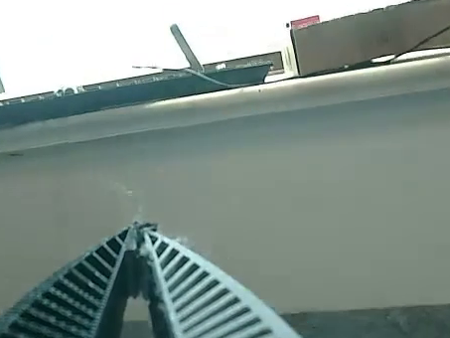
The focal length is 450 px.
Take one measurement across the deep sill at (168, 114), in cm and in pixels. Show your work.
Physical size ~ 2.9 cm
Endpoints: (166, 101), (170, 127)
Apparent size = sqrt((170 - 166)**2 + (127 - 101)**2) = 26 px
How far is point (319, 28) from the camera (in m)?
0.475
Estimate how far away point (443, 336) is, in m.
0.436
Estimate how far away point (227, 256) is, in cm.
52.3
